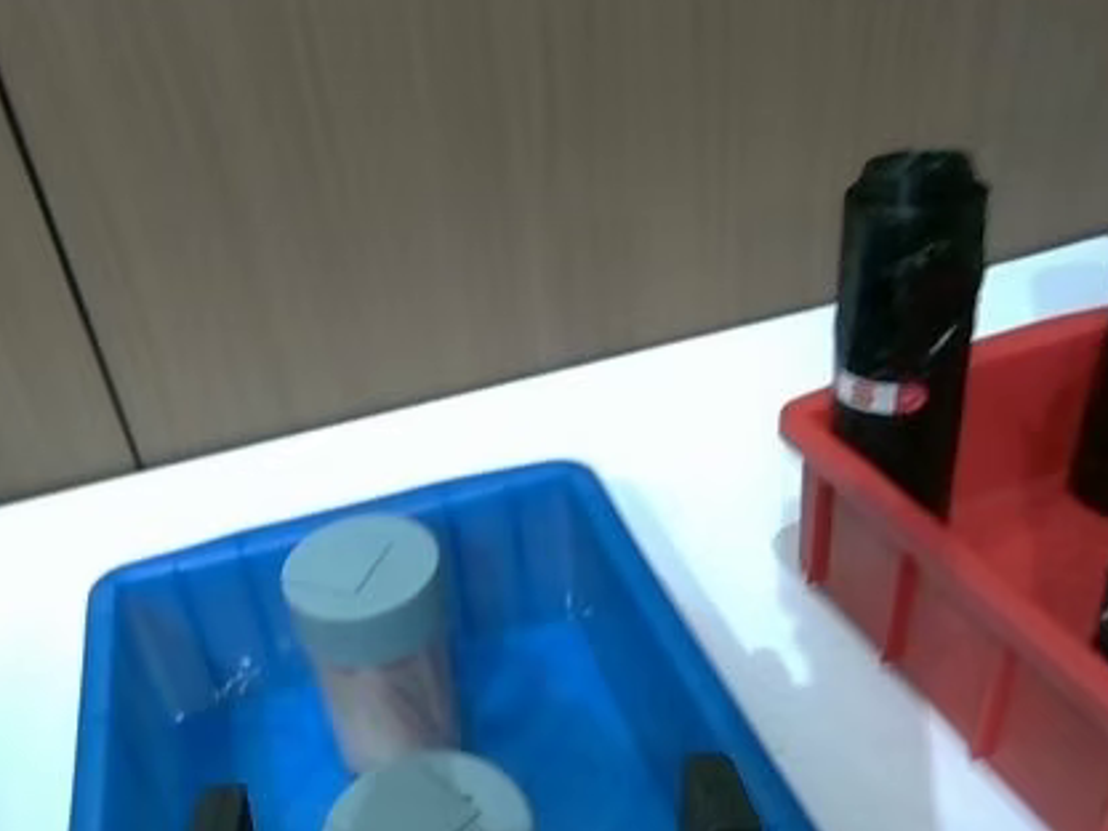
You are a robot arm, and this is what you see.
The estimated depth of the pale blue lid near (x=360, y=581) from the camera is 12 inches.
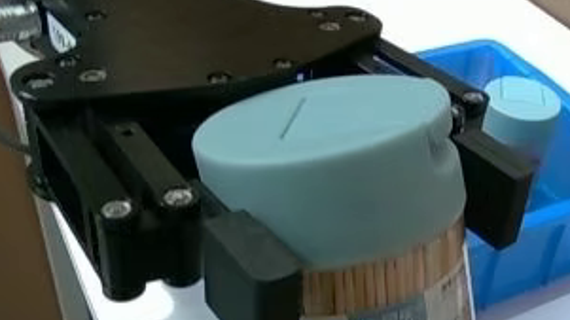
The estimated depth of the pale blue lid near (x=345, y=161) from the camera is 5 inches.
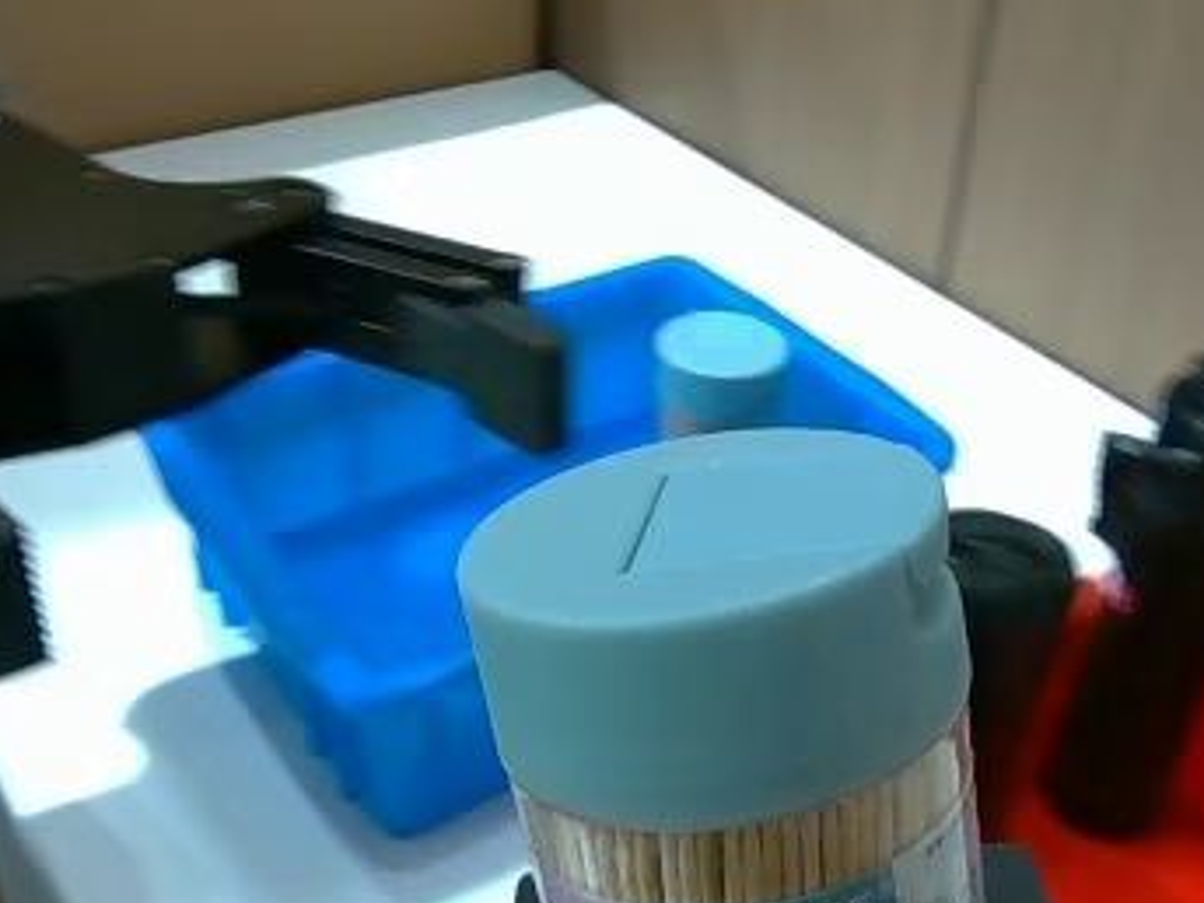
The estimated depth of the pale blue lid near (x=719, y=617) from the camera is 4 inches.
